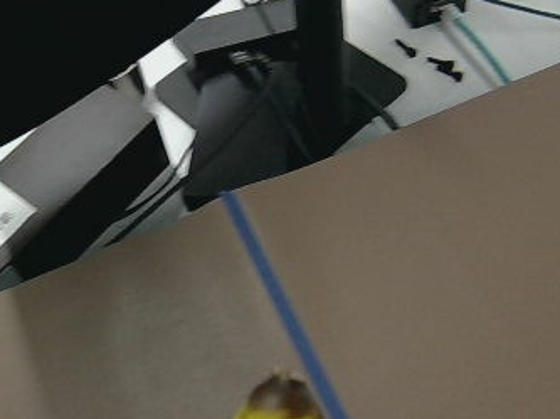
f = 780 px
Estimate the camera's range to the spot at pixel column 348, row 19. Roughly is fine. Say it as you would aloud.
seventy-seven centimetres

Estimate the camera's range to the spot at pixel column 377, row 216. Roughly is fine. Say it as you would aloud.
fifty-three centimetres

Estimate the camera's range to the spot at pixel column 493, row 32. Roughly is fine. Say it as you would aloud.
seventy-four centimetres

Estimate the camera's range to the spot at pixel column 110, row 169. Roughly is fine. Say it as you would aloud.
sixty-three centimetres

Estimate the camera's range to the spot at pixel column 259, row 280. Roughly is fine. Say it as you would aloud.
fifty-one centimetres

Estimate the camera's range to the spot at pixel column 488, row 110. Roughly is fine. Say it as you would aloud.
fifty-eight centimetres

the depth at the spot at pixel column 184, row 354? Roughly is fine. Say it as you would aloud.
forty-nine centimetres

